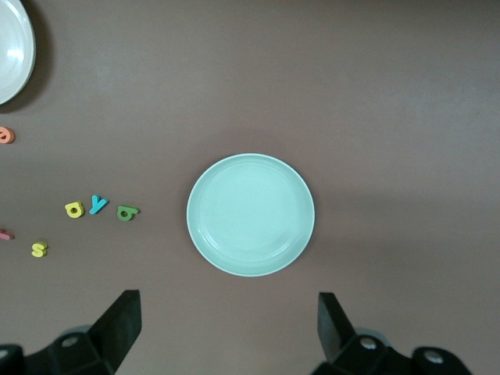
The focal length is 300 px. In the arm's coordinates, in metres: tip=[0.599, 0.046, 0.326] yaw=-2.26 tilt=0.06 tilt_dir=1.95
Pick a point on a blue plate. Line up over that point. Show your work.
Blue plate: at (251, 206)
Spot straight below the gripper: (248, 192)
Offset right in the image ≈ 0.003 m
Offset up in the image ≈ -0.024 m
Image right, in the arm's axes = (cos(yaw), sin(yaw)) = (cos(-2.26), sin(-2.26)) = (-0.636, -0.772)
Image up, in the arm's axes = (-sin(yaw), cos(yaw)) = (0.772, -0.636)
Move = offset right · image right + offset up · image up = 0.003 · (-0.636, -0.772) + (-0.024) · (0.772, -0.636) = (-0.020, 0.013) m
Target = tip + move = (0.599, 0.046) + (-0.020, 0.013) = (0.579, 0.059) m
Distance to move = √((-0.020)² + 0.013²) = 0.024 m
Lined up before moving (within 0.02 m)? 0.024 ≥ 0.02, so no
